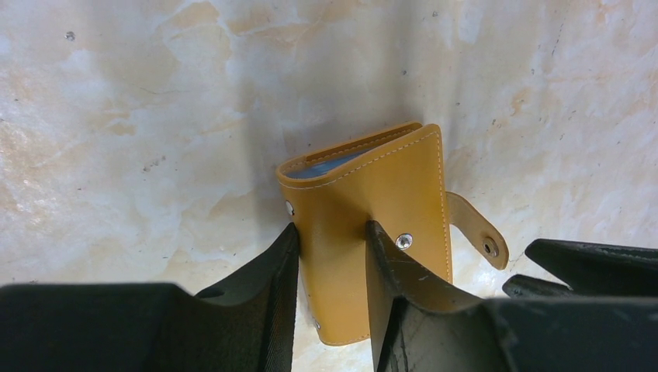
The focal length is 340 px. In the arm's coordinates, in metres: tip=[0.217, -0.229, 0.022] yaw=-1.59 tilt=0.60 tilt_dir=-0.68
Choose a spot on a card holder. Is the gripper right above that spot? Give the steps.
Card holder: pixel (371, 178)
Going straight down, the gripper lands at: (334, 229)
Offset right in the picture ≈ 0.011 m
Offset up in the picture ≈ 0.026 m
Picture right, in the arm's axes = (cos(yaw), sin(yaw)) = (cos(-1.59), sin(-1.59)) = (-0.019, -1.000)
Picture up, in the arm's axes = (-sin(yaw), cos(yaw)) = (1.000, -0.019)
Move = offset right × picture right + offset up × picture up = 0.011 × (-0.019, -1.000) + 0.026 × (1.000, -0.019) = (0.026, -0.011) m
Target = tip + move = (0.217, -0.229) + (0.026, -0.011) = (0.243, -0.240) m
Distance to move = √(0.026² + (-0.011)²) = 0.028 m
Lined up (within 0.02 m)? 0.028 ≥ 0.02, so no
